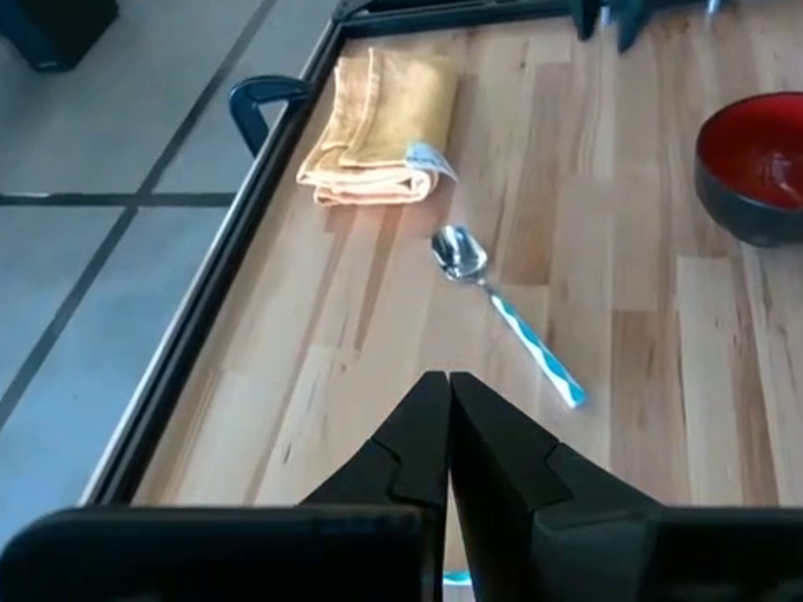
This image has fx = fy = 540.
Closer to the jaws, the spoon at pixel (x=460, y=256) or is it the glossy red bowl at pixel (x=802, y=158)? Answer in JSON.
Answer: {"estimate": "spoon"}
